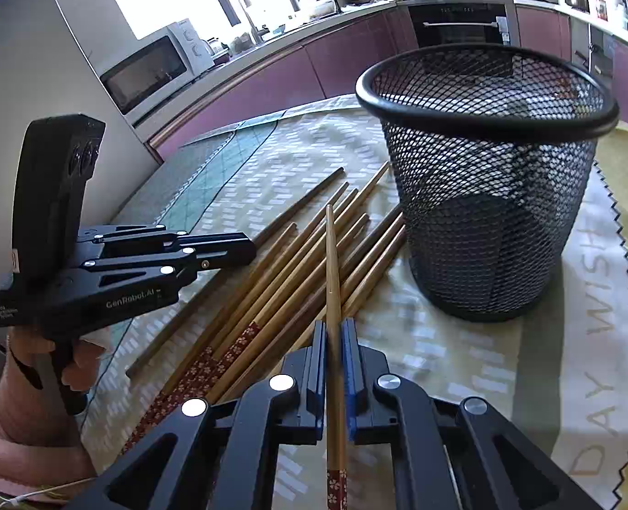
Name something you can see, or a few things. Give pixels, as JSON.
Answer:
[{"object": "pink sleeve", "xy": [14, 442]}, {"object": "black mesh cup", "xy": [490, 199]}]

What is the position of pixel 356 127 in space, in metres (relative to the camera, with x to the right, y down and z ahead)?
(0.040, -0.126, 0.253)

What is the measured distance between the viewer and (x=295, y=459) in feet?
0.335

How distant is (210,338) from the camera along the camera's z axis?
0.162 meters

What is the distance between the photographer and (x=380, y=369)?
83mm

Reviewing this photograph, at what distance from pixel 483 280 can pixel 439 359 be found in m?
0.040

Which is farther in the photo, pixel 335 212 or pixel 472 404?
pixel 335 212

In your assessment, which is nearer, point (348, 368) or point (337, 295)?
point (348, 368)

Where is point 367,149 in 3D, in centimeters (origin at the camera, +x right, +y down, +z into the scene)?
(4.5, -9.0, 22.5)

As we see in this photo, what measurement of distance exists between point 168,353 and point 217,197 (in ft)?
0.544

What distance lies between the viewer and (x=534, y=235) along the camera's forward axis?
6.6 cm

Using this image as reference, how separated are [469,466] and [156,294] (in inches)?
5.54

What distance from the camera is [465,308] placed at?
0.361 ft

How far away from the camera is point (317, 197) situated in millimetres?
211

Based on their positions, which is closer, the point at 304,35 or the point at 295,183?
the point at 295,183

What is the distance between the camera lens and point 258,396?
6.9cm

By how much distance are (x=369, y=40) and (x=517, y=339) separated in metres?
1.786

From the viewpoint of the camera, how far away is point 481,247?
0.079m
